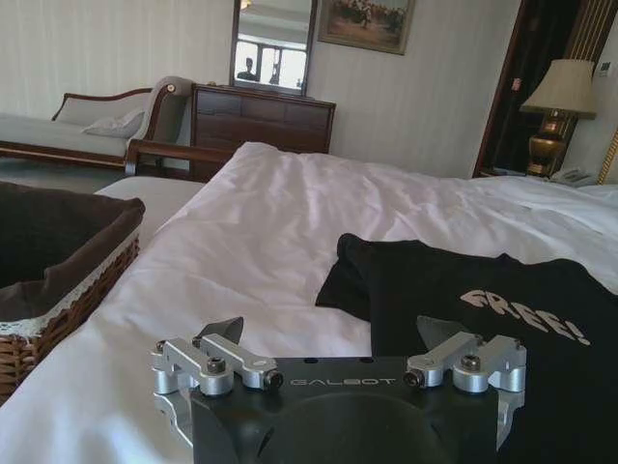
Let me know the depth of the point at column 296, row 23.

3.2 m

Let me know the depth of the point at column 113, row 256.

0.5 m

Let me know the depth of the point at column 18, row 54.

3.1 m

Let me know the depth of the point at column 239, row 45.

3.2 m

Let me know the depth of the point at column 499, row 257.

0.7 m

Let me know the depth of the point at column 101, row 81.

3.2 m

